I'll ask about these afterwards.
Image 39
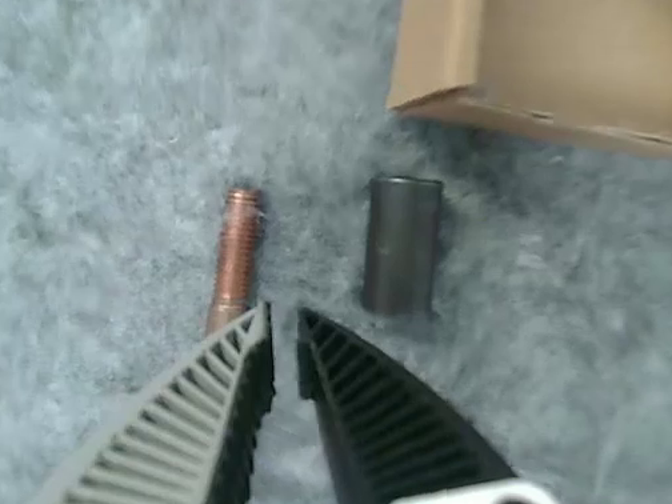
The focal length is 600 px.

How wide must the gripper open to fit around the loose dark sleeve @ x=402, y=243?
1.9 centimeters
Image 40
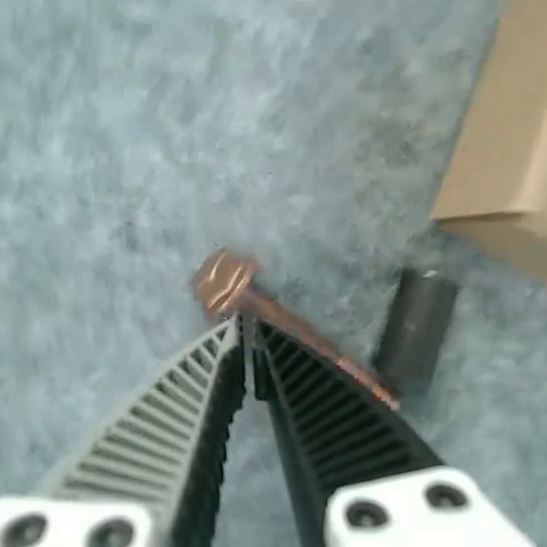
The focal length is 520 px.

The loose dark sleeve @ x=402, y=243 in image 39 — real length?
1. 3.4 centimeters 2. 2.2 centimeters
1
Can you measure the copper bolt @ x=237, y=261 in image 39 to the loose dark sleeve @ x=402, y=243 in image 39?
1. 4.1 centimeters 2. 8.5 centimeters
1
